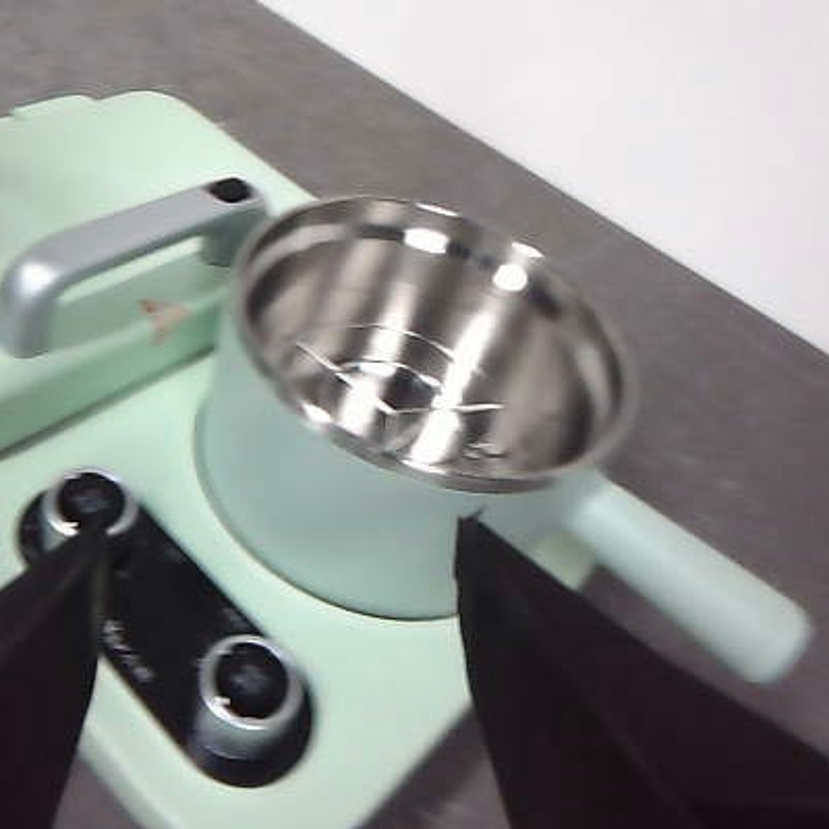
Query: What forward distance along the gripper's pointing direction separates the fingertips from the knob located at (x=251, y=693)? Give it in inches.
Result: I'd say 5.4 in.
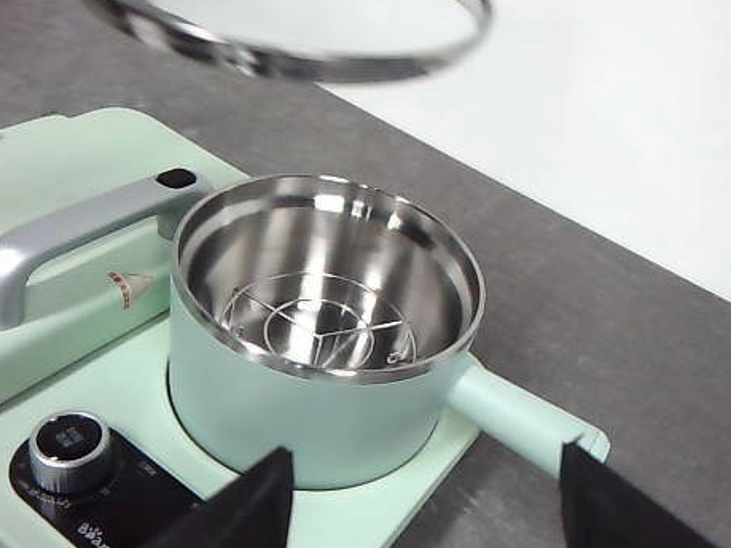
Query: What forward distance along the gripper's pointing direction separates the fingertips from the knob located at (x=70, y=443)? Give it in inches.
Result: I'd say 6.8 in.
